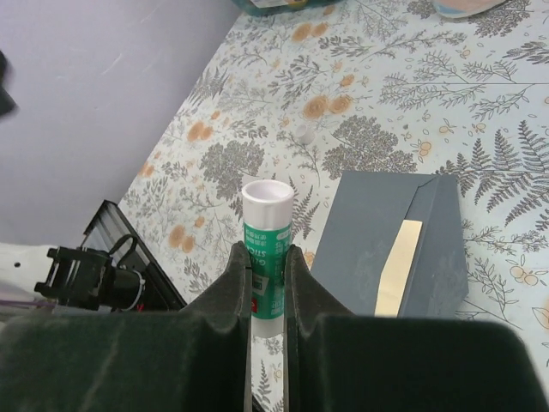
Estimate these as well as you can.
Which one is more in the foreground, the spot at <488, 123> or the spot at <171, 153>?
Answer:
spot at <488, 123>
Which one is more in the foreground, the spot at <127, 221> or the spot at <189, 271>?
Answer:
spot at <189, 271>
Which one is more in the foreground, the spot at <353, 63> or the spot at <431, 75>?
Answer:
spot at <431, 75>
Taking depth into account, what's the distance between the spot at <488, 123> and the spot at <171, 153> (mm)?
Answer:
551
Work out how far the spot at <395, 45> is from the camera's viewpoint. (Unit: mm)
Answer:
433
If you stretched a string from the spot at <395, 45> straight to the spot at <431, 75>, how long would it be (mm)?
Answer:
81
